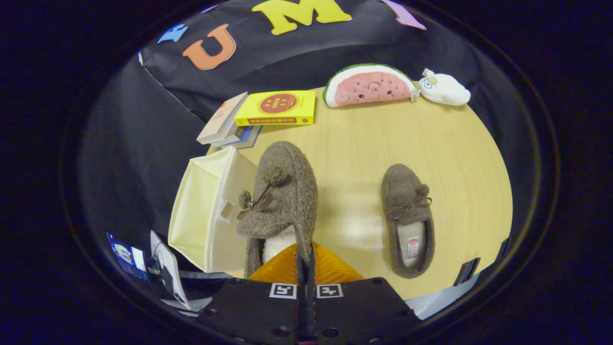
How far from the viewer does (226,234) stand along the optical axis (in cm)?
22.0

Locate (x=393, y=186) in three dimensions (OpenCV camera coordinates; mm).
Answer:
(143, 22, 241)

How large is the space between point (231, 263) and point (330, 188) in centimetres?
27.5

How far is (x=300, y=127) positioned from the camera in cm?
46.5

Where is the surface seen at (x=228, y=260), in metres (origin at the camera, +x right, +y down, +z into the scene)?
(-0.153, 0.181, 0.210)

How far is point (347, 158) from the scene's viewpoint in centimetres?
35.6

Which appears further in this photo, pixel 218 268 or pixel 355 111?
pixel 355 111

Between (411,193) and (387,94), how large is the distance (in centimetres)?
34.6

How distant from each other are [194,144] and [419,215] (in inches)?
47.47

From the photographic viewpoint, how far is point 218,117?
51.4cm

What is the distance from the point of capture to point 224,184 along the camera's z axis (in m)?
0.23

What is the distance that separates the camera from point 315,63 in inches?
19.96

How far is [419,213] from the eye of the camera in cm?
18.4

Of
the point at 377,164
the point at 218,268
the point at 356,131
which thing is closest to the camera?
the point at 218,268

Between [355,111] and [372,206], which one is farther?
[355,111]

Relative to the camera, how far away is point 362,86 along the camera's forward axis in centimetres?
35.1

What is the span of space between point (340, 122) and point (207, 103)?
2.881 ft
